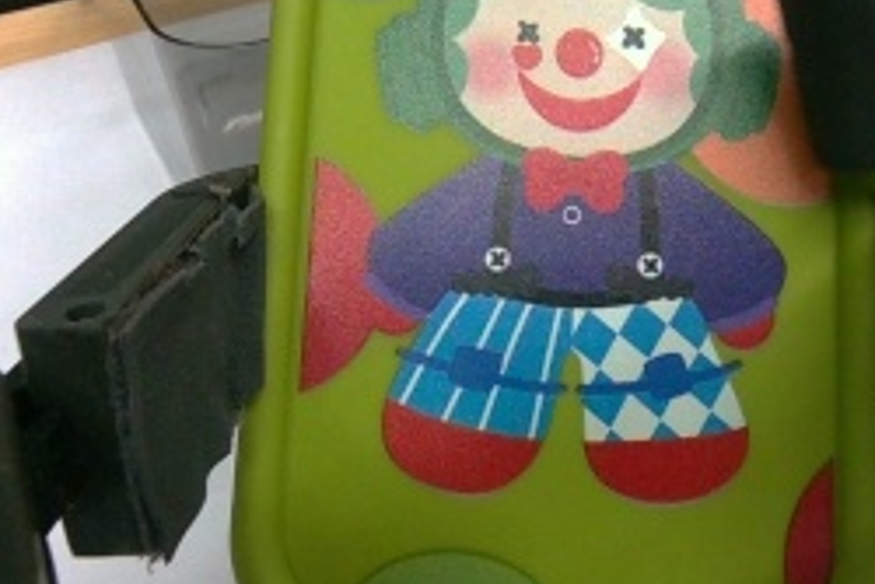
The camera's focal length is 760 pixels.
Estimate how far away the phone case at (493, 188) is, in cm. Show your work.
Actual size: about 6.6 cm
Edge pixels: (264, 188), (873, 188)
Size in the image = 873 - 264 = 609 px
Distance = focal length * actual size / size in the image = 760 * 6.6 / 609 = 8.2 cm
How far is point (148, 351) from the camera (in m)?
0.062
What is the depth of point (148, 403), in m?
0.063
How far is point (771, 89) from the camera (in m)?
0.084
